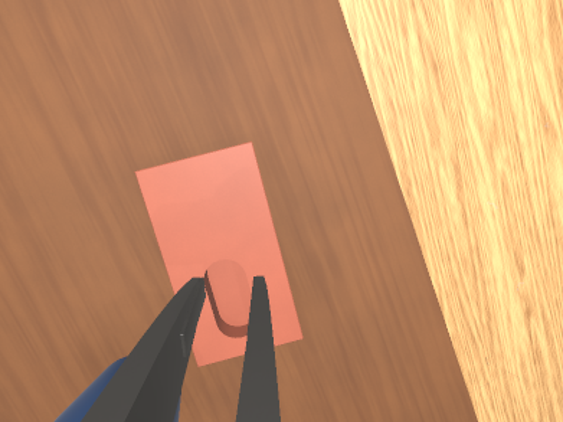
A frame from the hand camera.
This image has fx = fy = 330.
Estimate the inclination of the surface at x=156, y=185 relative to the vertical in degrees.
90 deg
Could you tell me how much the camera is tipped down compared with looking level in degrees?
79 deg
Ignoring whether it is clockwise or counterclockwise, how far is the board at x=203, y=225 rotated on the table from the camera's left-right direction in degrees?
76 deg
